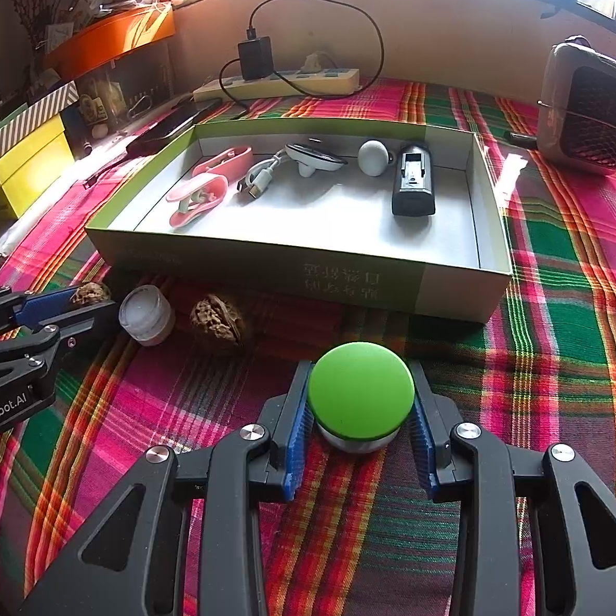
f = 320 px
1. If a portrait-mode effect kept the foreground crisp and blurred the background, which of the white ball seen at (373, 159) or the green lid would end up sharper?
The green lid.
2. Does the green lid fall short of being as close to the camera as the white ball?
No.
